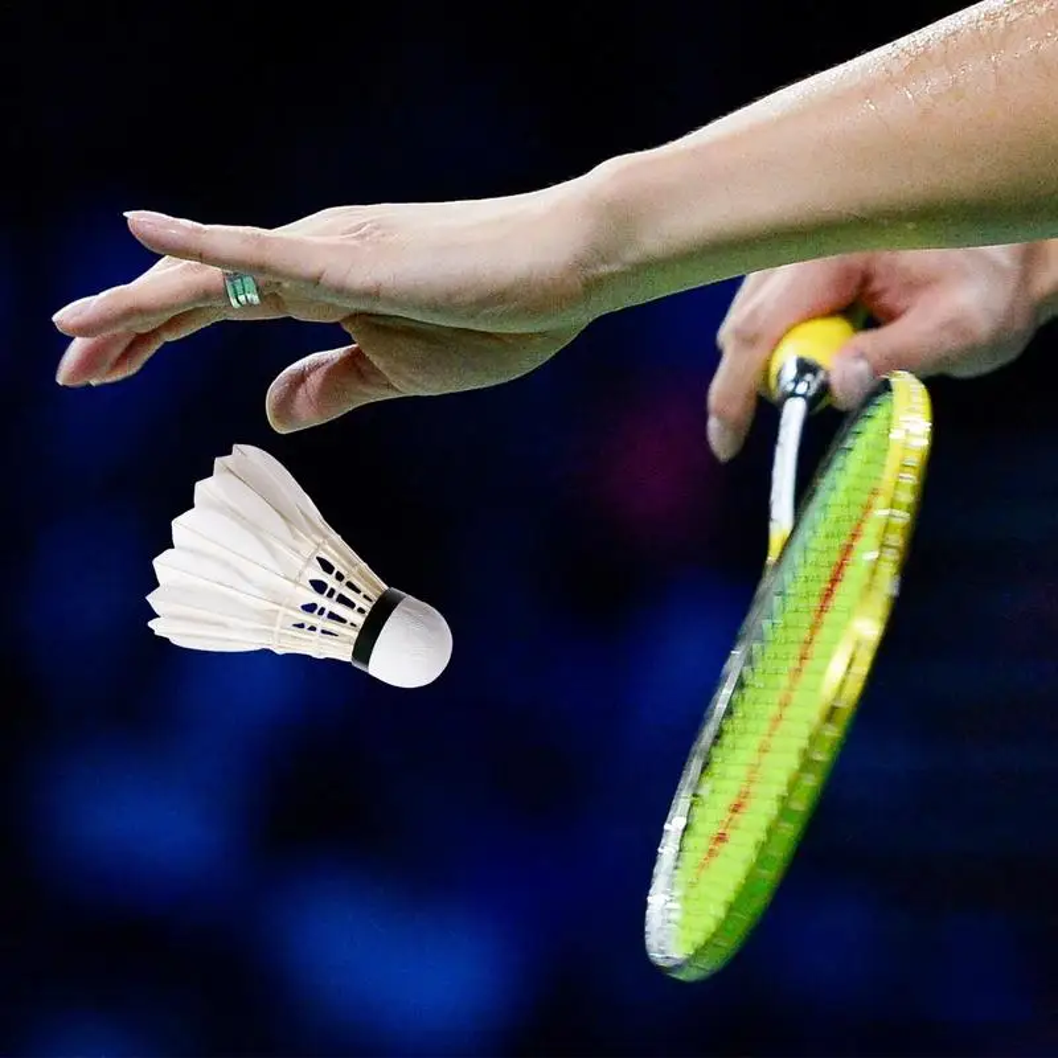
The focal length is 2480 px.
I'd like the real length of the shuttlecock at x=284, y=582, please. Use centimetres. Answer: 8.3 cm
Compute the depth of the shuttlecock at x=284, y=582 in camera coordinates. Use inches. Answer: 26.0 in
